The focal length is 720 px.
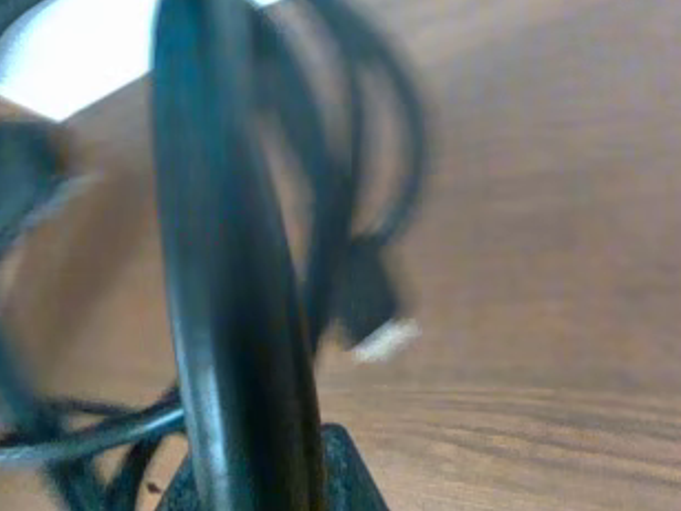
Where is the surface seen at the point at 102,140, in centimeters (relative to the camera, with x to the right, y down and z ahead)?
(-31.7, -15.3, 92.4)

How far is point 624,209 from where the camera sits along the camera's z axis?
1.268 ft

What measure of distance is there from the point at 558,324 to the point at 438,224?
110mm

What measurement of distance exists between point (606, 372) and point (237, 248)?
0.337 meters

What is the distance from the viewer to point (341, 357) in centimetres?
49.4

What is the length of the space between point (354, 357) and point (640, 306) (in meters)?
0.186

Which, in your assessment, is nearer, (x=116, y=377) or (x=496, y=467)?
(x=496, y=467)

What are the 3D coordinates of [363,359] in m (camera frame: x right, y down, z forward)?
(0.014, 0.067, 0.478)

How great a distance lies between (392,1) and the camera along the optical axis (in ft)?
1.919

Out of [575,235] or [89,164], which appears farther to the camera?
[89,164]

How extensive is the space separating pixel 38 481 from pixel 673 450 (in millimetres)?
629

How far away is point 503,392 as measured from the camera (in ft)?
1.317

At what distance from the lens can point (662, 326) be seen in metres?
0.354

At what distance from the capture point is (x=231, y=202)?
6.4 centimetres

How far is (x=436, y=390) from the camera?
0.432m

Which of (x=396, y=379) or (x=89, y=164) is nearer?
(x=396, y=379)

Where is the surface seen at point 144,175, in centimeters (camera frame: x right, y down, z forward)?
(-22.4, -9.1, 80.1)

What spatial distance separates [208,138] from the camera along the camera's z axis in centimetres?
6.4

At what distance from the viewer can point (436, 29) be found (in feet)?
1.752

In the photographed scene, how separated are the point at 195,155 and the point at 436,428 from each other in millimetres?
379

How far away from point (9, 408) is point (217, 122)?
0.133 meters

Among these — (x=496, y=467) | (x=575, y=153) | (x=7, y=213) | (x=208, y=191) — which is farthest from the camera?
(x=575, y=153)

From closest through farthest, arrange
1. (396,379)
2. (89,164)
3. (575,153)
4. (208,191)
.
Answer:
(208,191) → (575,153) → (396,379) → (89,164)
